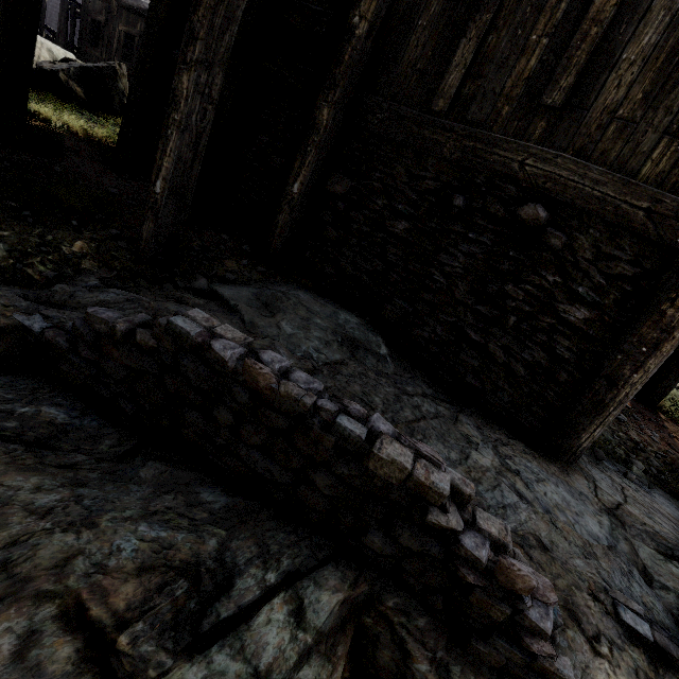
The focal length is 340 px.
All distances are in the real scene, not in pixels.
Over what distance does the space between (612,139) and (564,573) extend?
416 centimetres

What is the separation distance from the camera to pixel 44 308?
2.53 meters

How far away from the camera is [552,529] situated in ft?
9.93

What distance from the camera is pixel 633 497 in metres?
4.07

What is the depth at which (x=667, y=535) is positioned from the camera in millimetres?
3512

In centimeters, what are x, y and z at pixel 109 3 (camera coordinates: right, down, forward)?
(-885, -1294, 1309)

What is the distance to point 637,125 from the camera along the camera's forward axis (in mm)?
3432

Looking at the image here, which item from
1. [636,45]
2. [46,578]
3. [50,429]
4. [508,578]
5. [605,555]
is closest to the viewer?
[46,578]

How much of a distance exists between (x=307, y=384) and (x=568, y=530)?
9.76 feet

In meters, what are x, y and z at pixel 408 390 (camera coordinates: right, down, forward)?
(0.84, 0.62, 4.09)

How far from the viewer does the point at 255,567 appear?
71.2 inches

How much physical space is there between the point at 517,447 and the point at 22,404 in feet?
14.9

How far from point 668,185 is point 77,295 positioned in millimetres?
5680

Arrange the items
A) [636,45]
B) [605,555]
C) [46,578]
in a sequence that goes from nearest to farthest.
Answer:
[46,578] → [605,555] → [636,45]

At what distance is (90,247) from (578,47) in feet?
18.5

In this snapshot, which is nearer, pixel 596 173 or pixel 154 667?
pixel 154 667

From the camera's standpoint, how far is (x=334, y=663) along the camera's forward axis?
1679 mm

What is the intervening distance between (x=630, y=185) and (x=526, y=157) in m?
1.07

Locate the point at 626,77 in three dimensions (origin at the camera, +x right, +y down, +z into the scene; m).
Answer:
(2.89, -2.63, 3.42)

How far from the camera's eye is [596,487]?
383 cm

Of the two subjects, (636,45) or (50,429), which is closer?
(50,429)

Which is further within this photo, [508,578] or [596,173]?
[596,173]

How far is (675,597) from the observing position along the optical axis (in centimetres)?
295
